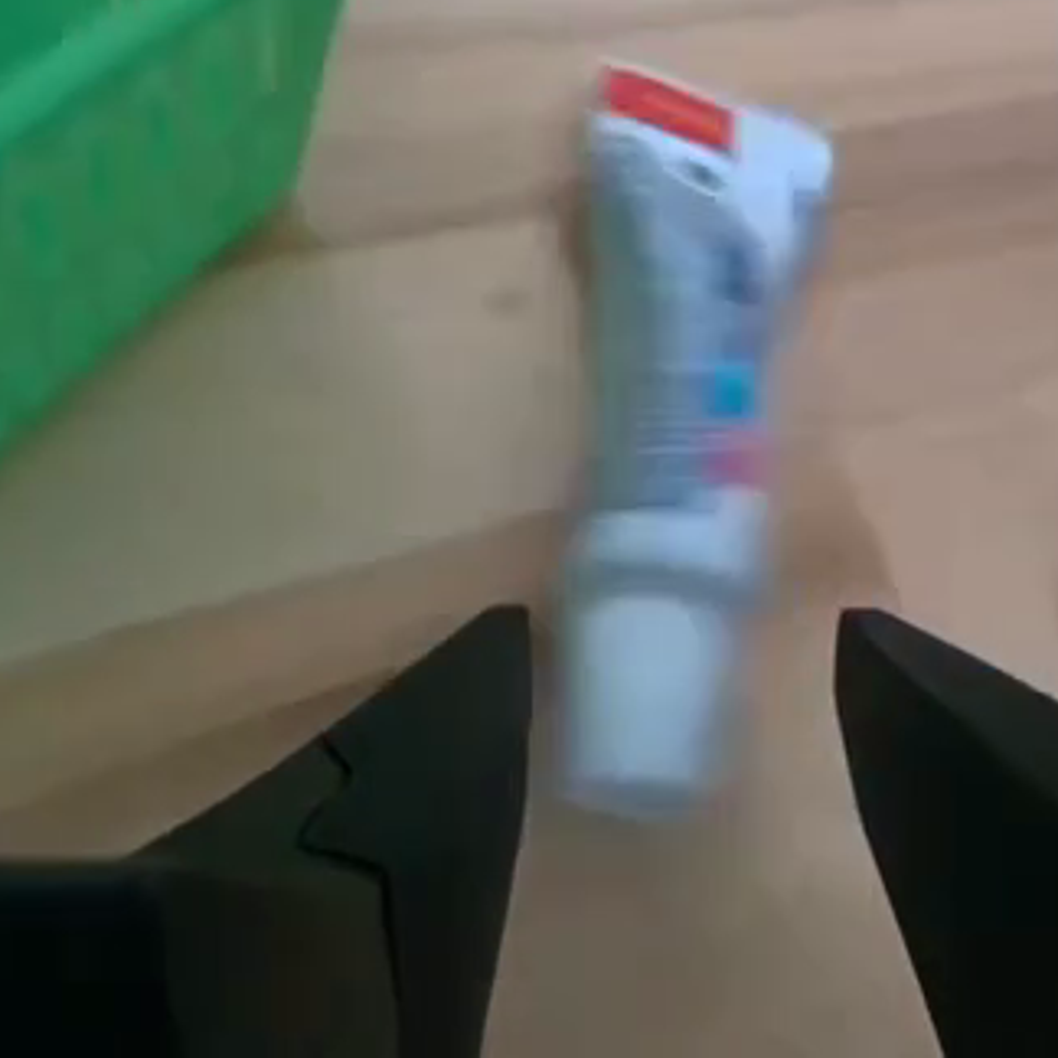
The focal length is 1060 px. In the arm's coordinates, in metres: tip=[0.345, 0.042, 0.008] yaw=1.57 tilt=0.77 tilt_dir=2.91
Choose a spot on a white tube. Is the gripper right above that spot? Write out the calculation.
White tube: pixel (684, 341)
Where the gripper would land: (690, 663)
Offset right in the image ≈ 0.000 m
Offset up in the image ≈ 0.037 m
Image right, in the arm's axes = (cos(yaw), sin(yaw)) = (cos(1.57), sin(1.57)) = (0.001, 1.000)
Image up, in the arm's axes = (-sin(yaw), cos(yaw)) = (-1.000, 0.001)
Move = offset right * image right + offset up * image up = 0.000 * (0.001, 1.000) + 0.037 * (-1.000, 0.001) = (-0.037, 0.000) m
New position = tip + move = (0.345, 0.042) + (-0.037, 0.000) = (0.308, 0.042) m
Length of the move = sqrt((-0.037)^2 + 0.000^2) = 0.037 m
Lined up (within 0.02 m)? 0.037 >= 0.02, so no
